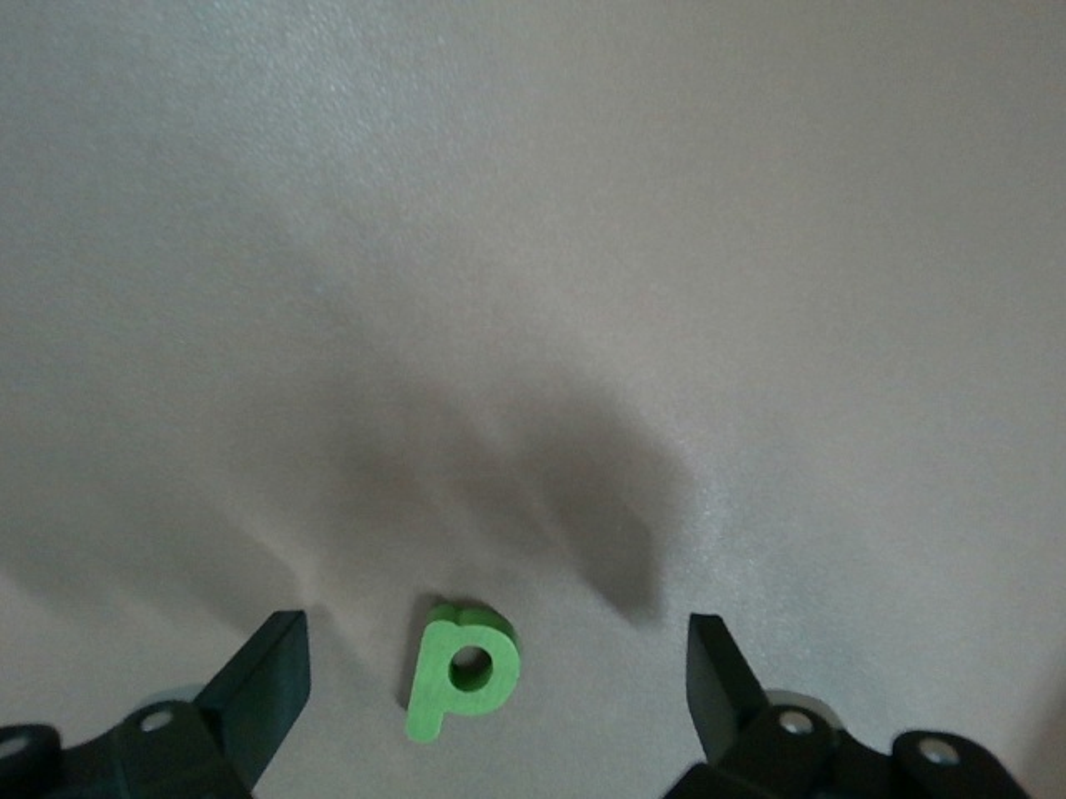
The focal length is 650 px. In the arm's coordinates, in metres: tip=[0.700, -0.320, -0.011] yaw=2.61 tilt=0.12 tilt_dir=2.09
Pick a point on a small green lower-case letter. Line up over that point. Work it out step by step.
Small green lower-case letter: pixel (445, 686)
Spot straight below the gripper: (497, 650)
Offset right in the image ~ -0.013 m
Offset up in the image ~ -0.003 m
Image right, in the arm's axes = (cos(yaw), sin(yaw)) = (cos(2.61), sin(2.61)) = (-0.862, 0.507)
Image up, in the arm's axes = (-sin(yaw), cos(yaw)) = (-0.507, -0.862)
Move = offset right * image right + offset up * image up = -0.013 * (-0.862, 0.507) + (-0.003) * (-0.507, -0.862) = (0.013, -0.004) m
Goal = tip + move = (0.700, -0.320) + (0.013, -0.004) = (0.713, -0.324) m
Distance to move = sqrt(0.013**2 + (-0.004)**2) = 0.014 m
Already lined up (within 0.02 m)? 0.014 < 0.02, so yes
